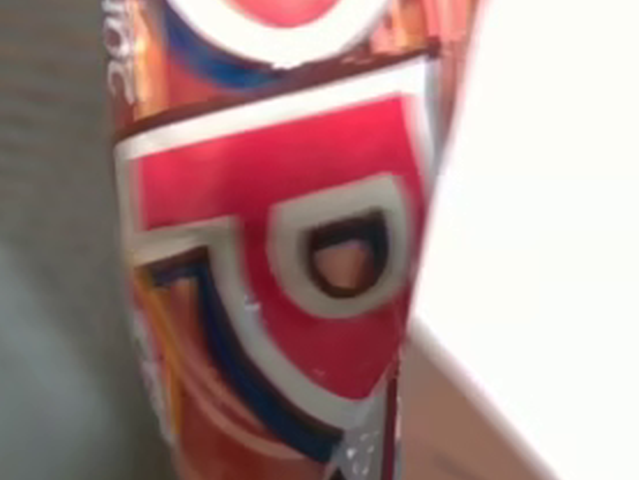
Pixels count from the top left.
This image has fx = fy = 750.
How far apart are pixel (587, 12) and pixel (123, 356) in real space, point to point? (Unit: centimeters) A rough figure will do. Reply in plain English.
A string stretched from pixel (587, 12) to pixel (123, 356) would measure 40 centimetres.
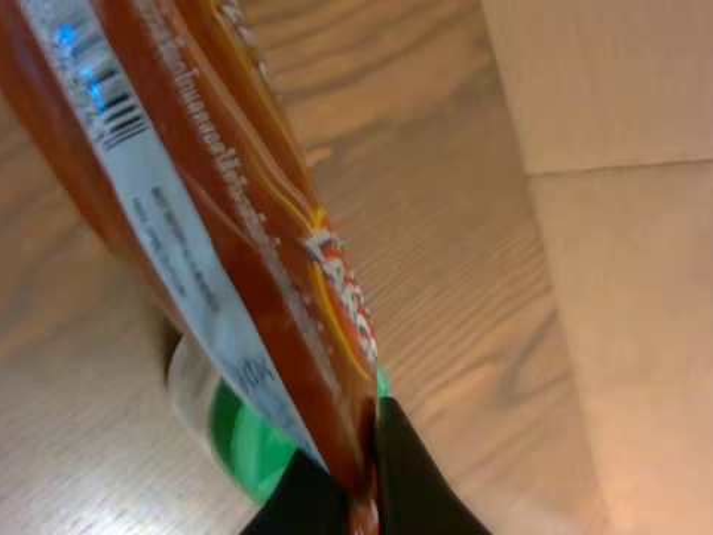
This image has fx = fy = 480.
How far apart are pixel (471, 190) and pixel (694, 92) in real space, point to point? (Unit: centimeters) A rough figure will do. Reply in plain English.
A string stretched from pixel (471, 190) to pixel (694, 92) would measure 14 centimetres.
